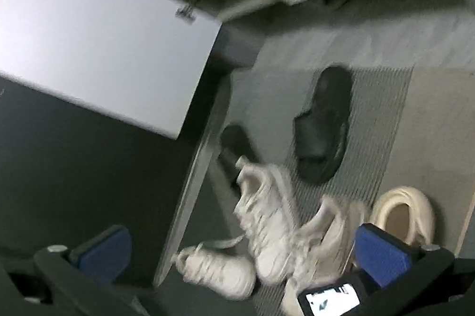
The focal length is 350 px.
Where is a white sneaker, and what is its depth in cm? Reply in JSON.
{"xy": [264, 211], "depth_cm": 76.0}
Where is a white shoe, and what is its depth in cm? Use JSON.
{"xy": [325, 239], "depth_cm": 58.9}
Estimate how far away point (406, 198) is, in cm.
51.8
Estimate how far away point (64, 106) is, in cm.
106.5
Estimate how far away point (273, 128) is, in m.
0.966
